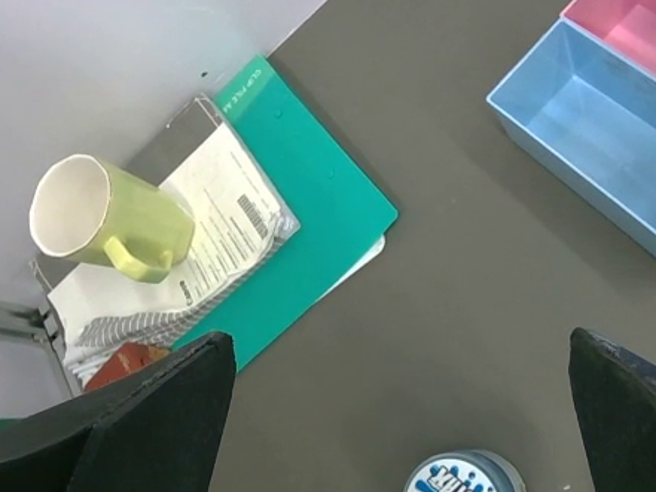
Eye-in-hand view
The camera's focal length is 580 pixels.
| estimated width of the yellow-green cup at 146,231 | 74 mm |
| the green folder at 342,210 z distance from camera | 491 mm |
